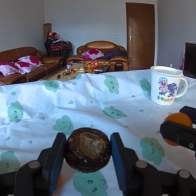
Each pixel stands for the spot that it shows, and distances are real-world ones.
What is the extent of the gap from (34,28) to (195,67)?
13.225ft

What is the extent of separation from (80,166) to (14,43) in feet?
12.058

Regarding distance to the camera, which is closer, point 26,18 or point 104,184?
point 104,184

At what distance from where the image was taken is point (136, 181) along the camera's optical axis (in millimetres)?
68

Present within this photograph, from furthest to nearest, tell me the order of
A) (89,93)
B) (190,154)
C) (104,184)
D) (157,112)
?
1. (89,93)
2. (157,112)
3. (190,154)
4. (104,184)

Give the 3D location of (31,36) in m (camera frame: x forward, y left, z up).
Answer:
(3.542, 1.824, 1.726)

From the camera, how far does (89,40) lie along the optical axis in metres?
4.154

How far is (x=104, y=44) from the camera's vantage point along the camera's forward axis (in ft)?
12.526

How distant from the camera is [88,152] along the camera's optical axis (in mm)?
101

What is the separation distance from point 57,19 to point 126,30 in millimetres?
2194

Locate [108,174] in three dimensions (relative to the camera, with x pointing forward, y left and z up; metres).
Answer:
(0.187, -0.016, -0.108)

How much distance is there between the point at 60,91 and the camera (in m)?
0.373

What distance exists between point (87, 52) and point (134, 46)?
149.9 cm

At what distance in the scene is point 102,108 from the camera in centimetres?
37.7

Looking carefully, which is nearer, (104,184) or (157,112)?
(104,184)

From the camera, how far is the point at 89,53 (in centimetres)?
351.9

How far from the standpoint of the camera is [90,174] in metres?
0.187

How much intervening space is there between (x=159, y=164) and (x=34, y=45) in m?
4.298

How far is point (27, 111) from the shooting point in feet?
1.090

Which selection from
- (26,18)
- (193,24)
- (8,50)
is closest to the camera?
(193,24)

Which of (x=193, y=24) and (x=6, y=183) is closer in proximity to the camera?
(x=6, y=183)

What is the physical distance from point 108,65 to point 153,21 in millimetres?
2463

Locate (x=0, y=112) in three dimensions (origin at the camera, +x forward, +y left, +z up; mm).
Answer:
(311, 245, -36)
